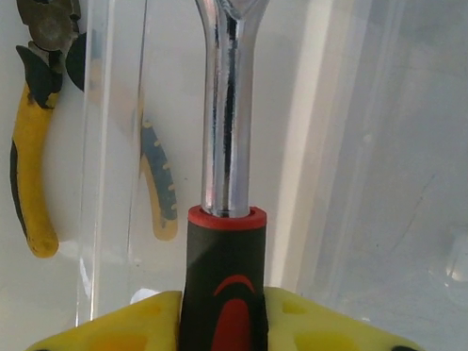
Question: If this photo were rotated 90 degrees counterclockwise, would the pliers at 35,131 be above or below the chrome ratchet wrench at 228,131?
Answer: below

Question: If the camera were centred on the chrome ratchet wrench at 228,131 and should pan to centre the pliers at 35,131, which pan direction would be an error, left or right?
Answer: right

